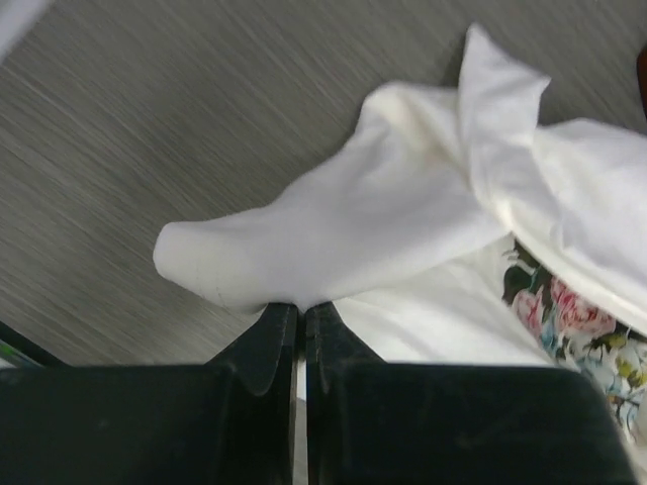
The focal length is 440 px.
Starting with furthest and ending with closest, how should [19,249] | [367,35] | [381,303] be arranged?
[367,35] > [19,249] > [381,303]

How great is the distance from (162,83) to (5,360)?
21.8 centimetres

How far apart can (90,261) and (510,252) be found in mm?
289

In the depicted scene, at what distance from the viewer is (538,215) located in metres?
0.25

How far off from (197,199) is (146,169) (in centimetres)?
4.0

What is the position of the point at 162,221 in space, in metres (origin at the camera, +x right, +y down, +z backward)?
(-0.113, -0.015, -0.301)

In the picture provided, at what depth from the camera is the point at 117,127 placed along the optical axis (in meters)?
0.29

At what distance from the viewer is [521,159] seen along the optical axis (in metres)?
0.27

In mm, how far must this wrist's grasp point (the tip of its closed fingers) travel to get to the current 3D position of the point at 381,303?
114

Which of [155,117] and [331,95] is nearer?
[155,117]

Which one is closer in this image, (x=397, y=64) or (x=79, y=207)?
(x=79, y=207)

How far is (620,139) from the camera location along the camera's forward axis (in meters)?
0.27

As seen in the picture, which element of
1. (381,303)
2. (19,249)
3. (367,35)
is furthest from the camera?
(367,35)

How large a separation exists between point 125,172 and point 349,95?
16.7 cm

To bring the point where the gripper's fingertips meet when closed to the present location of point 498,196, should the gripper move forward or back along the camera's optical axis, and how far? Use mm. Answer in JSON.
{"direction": "forward", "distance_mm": 100}

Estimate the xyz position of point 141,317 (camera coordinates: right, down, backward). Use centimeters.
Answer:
(-13.1, 5.4, -30.7)

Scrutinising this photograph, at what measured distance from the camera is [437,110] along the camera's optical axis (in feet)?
0.97

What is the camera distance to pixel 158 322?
0.31m

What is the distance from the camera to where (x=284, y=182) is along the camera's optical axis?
31.7 cm

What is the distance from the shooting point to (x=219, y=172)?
12.05 inches

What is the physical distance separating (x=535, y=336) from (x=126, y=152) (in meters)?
0.32

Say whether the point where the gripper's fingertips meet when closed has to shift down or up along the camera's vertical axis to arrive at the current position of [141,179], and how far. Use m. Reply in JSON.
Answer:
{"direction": "up", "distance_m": 0.062}

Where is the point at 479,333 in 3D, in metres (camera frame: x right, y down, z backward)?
(0.102, 0.060, -0.289)

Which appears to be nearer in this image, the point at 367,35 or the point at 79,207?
the point at 79,207

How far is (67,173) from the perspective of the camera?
0.28 metres

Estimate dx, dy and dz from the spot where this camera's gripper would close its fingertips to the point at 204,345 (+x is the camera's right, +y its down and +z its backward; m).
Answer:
(-0.079, 0.057, -0.170)

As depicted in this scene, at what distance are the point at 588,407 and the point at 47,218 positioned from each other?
327 mm
